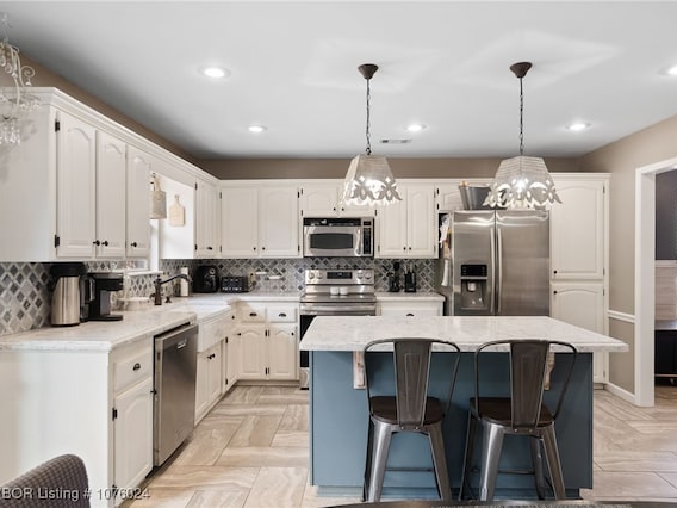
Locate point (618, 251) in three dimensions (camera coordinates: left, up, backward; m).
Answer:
(-2.80, 0.03, -4.12)

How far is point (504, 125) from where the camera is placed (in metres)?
3.66

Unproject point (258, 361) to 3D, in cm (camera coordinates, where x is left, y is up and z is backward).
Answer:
(84, -113, -438)

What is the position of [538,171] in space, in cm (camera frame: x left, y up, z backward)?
(-117, 49, -242)

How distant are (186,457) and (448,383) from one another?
1859 millimetres

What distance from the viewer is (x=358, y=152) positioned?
4.64 meters

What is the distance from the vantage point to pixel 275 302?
438 cm

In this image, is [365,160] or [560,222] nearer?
[365,160]

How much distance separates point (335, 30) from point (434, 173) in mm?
3008

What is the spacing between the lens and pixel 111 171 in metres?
2.57

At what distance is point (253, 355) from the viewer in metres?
4.38

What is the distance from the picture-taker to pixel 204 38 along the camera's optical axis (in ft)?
7.22

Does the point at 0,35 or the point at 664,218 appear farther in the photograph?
the point at 664,218

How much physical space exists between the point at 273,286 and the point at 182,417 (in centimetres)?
226

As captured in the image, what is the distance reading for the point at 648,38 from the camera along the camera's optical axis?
215cm

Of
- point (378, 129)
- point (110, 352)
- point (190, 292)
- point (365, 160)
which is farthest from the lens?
point (190, 292)

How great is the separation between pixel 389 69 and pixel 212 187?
8.71 ft

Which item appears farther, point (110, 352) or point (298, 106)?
point (298, 106)

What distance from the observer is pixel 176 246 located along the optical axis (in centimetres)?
407

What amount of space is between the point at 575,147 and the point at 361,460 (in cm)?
391

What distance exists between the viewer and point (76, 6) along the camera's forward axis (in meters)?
1.91

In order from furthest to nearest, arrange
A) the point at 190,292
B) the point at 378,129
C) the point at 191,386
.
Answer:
the point at 190,292 → the point at 378,129 → the point at 191,386

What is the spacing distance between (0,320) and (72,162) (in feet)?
2.91
